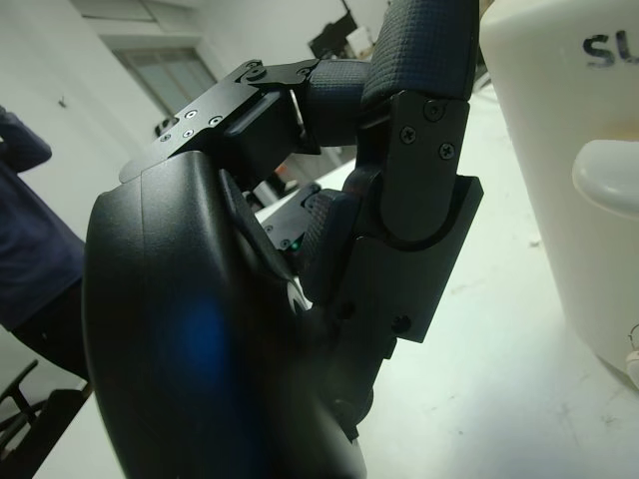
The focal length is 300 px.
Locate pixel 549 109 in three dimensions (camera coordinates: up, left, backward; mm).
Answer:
(35, -68, -84)

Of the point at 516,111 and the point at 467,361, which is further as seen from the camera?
the point at 467,361

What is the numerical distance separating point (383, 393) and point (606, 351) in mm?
125

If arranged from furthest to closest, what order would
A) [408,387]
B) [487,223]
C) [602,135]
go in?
1. [487,223]
2. [408,387]
3. [602,135]

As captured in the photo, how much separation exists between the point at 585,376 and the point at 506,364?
0.119 feet

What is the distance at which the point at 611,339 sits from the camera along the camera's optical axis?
0.118 meters

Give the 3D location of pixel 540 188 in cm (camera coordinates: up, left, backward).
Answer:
(1.6, -8.4, -10.8)

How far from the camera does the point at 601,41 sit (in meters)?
0.063

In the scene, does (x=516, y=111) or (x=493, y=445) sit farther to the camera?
(x=493, y=445)

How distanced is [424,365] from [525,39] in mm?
189

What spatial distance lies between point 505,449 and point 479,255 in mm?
144

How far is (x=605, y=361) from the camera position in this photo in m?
0.142

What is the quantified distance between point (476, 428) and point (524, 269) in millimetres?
116

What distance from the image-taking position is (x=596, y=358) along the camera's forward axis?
0.146 metres

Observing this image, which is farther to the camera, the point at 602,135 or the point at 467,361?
the point at 467,361

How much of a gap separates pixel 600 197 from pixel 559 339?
13.9 centimetres

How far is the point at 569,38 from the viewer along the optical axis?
6.8 cm

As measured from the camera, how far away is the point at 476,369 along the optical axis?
17.9 centimetres

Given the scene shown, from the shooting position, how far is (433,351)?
205mm

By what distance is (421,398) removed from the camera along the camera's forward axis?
18.5 cm

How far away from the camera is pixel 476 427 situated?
0.510 feet

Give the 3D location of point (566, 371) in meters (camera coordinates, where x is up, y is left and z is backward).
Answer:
(-0.072, -0.131, -0.150)

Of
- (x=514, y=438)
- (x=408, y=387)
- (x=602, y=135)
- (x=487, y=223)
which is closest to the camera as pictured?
(x=602, y=135)
